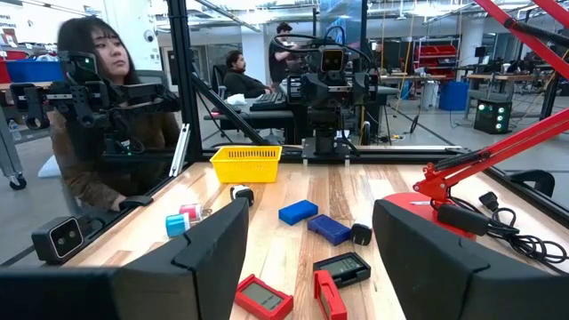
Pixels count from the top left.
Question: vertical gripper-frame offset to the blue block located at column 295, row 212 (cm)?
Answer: 19.4 centimetres down

